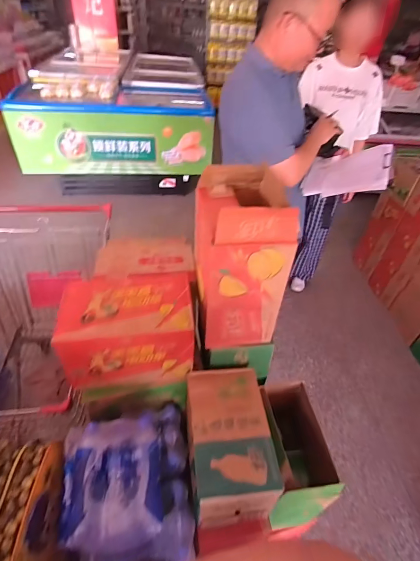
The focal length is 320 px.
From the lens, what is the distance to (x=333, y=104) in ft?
5.478

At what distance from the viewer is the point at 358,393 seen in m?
1.967

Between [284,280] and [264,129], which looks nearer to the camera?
[284,280]

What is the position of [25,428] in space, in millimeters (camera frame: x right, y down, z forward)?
(-594, 474, 1016)

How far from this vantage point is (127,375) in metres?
1.002

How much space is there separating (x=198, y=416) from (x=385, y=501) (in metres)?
1.248

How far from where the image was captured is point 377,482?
1.509 metres

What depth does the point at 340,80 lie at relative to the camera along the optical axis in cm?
162.6

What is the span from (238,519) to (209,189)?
2.772 feet

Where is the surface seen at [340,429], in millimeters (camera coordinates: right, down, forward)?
(690, 785, 1672)

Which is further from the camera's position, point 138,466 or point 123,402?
point 123,402

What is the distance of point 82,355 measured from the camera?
76.5 centimetres

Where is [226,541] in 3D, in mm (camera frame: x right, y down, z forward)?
(40, 643, 777)

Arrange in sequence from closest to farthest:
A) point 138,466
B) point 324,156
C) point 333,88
point 138,466 < point 324,156 < point 333,88

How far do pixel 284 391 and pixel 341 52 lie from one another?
5.623 ft

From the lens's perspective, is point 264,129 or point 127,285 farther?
point 264,129

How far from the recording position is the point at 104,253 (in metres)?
1.048

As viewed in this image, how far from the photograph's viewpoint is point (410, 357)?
7.049 ft

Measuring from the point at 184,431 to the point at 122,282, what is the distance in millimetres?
477

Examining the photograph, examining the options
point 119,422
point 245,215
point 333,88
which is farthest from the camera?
point 333,88

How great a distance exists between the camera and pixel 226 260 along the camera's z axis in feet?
2.259

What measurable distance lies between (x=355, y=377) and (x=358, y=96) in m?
1.632

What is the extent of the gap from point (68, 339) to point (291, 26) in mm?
1111
